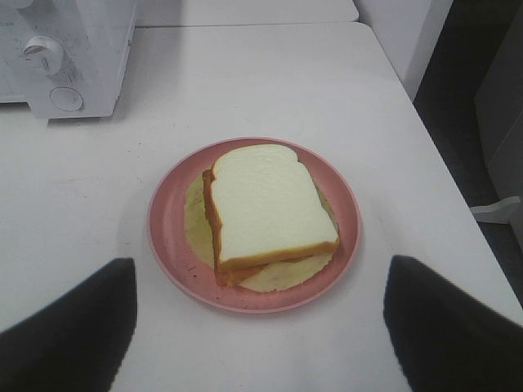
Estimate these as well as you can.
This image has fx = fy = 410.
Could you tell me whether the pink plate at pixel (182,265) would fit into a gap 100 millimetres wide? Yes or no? No
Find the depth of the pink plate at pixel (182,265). 382 millimetres
